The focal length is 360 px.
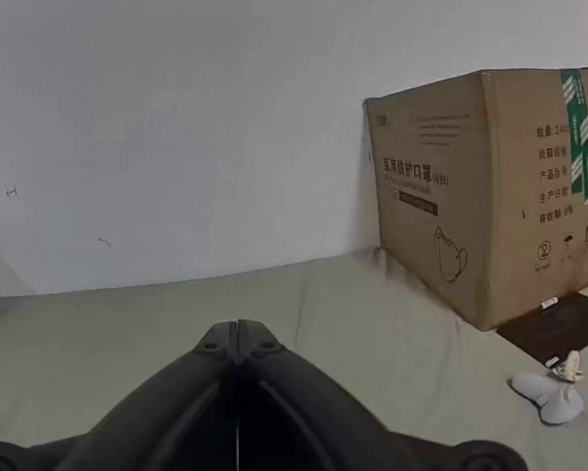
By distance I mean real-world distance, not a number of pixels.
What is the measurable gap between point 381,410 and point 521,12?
5.047 ft

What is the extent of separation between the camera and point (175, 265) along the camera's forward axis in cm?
113.5

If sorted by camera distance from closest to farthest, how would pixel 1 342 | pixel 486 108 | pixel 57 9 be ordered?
1. pixel 486 108
2. pixel 1 342
3. pixel 57 9

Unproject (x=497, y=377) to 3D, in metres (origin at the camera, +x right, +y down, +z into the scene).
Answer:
(0.348, 0.246, 0.522)

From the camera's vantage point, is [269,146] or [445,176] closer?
[445,176]

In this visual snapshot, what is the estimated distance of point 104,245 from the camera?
107.7cm

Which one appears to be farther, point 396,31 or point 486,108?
point 396,31

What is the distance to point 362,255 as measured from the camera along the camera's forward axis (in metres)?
1.166

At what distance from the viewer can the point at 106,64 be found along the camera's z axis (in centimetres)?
92.0

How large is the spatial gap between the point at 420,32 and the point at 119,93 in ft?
3.421

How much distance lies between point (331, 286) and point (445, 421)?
0.547 m

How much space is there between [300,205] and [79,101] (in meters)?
0.804

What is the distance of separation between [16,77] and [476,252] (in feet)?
4.690

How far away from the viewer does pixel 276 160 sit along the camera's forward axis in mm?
1100

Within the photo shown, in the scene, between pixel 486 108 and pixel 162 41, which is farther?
pixel 162 41

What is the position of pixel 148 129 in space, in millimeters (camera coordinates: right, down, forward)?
(-450, -325, 1004)

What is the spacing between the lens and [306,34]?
100.5cm

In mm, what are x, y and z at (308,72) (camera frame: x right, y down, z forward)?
(58, -506, 1042)

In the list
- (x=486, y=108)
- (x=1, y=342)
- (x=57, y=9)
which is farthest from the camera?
(x=57, y=9)

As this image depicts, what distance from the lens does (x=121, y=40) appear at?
90.7 cm

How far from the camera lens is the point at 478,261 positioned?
65.7 cm

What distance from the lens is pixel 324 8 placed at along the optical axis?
3.249 ft

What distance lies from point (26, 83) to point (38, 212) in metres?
0.454
